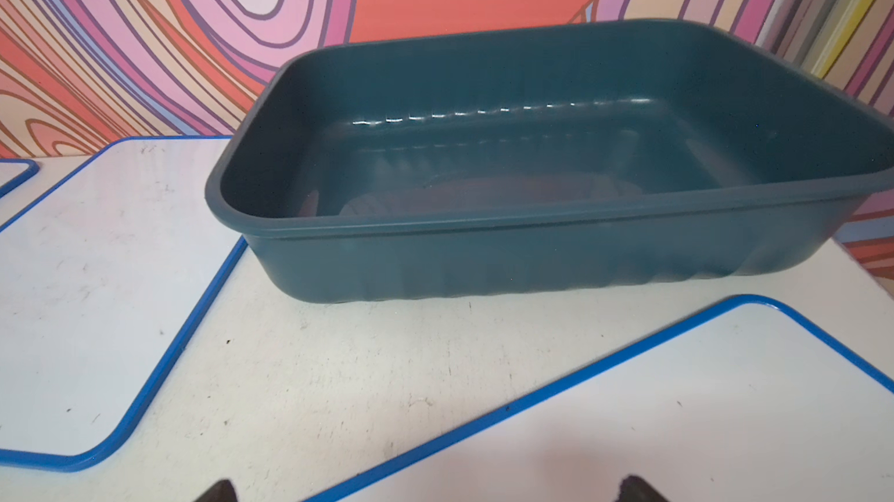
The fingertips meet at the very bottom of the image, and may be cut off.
[request] tcp to the whiteboard at <831, 482> along the approach axis, how far
In cm, please. Tell me briefly.
[reply] That'd be 4.5 centimeters.
[request] What lateral correction lines the TCP up with the whiteboard at <831, 482>, in cm? Tell me briefly.
[reply] Roughly 16.0 centimeters to the right for the whiteboard at <831, 482>.
